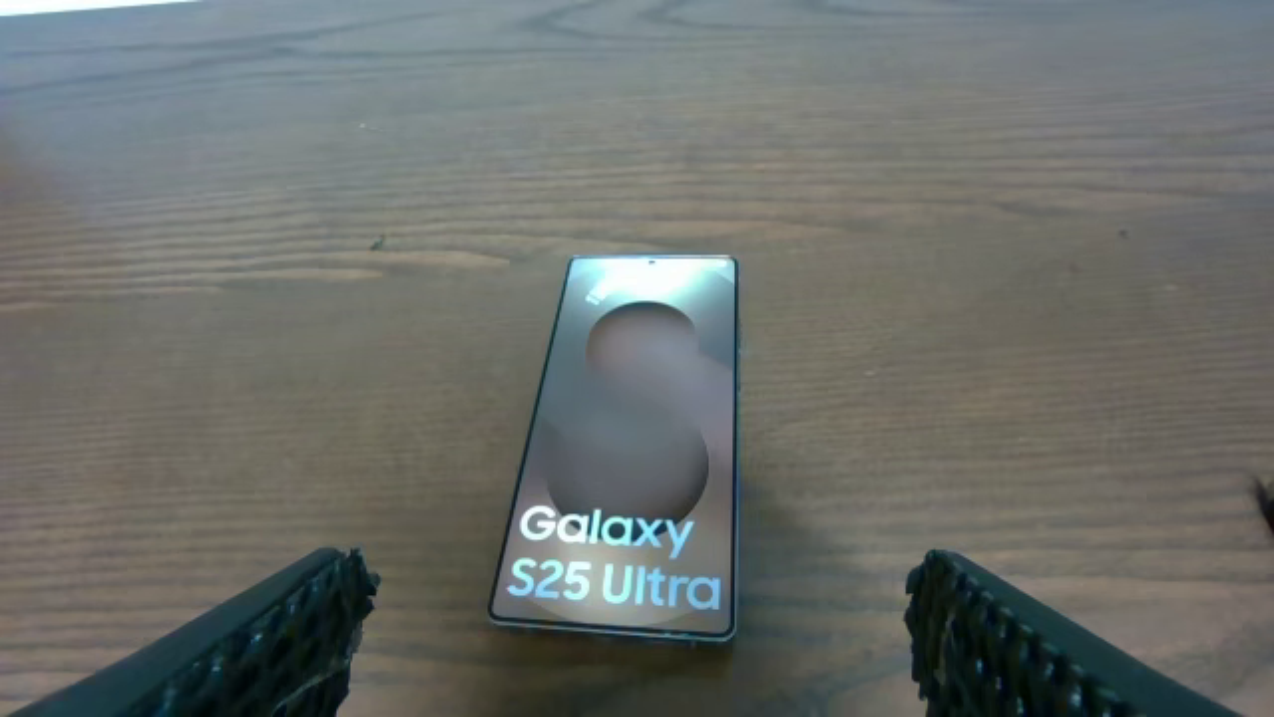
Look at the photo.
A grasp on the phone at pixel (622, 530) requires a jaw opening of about 2.9 in.
